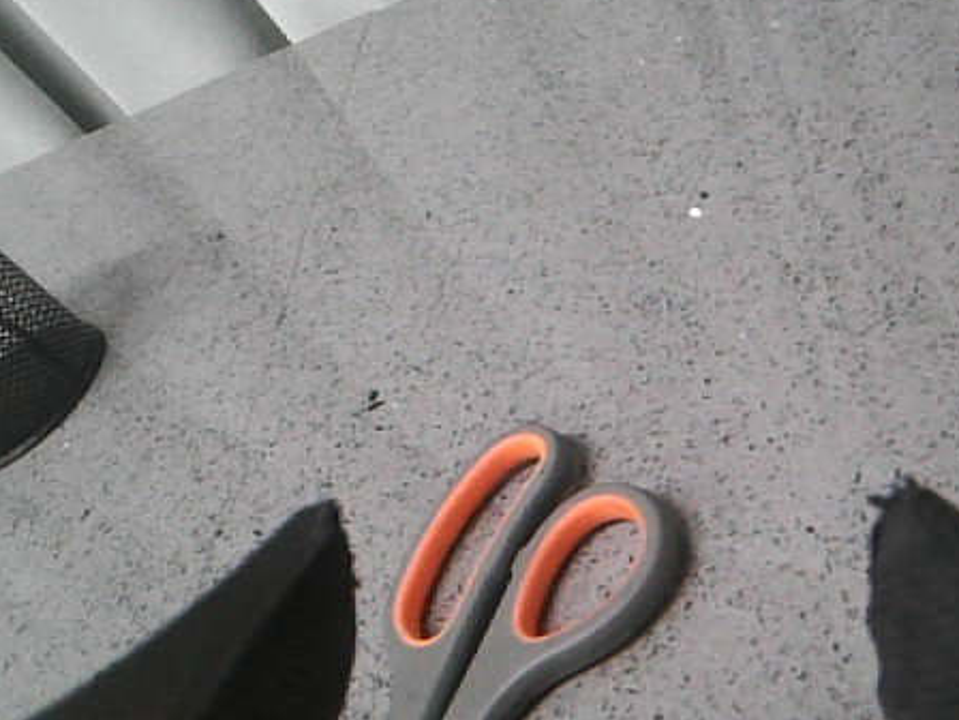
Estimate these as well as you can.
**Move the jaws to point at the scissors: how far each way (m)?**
Left 0.037 metres, then down 0.111 metres

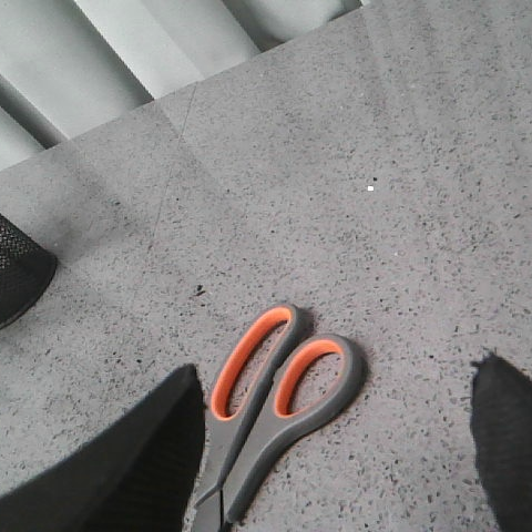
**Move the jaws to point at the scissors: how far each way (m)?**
Left 0.042 metres, then down 0.098 metres

